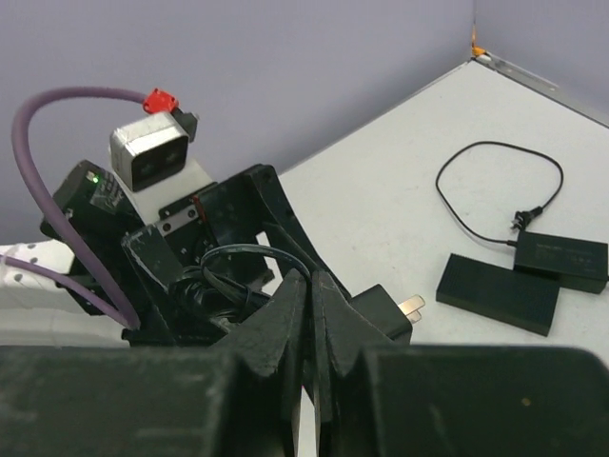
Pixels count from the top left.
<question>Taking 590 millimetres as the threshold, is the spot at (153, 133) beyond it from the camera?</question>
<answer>no</answer>
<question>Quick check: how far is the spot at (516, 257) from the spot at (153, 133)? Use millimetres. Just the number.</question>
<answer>471</answer>
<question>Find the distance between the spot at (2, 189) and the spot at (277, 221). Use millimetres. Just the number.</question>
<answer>522</answer>
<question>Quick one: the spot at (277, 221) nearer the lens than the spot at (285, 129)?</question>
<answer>yes</answer>
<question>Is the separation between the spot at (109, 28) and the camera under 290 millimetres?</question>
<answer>no</answer>
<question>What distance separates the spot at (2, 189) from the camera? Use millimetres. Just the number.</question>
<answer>608</answer>
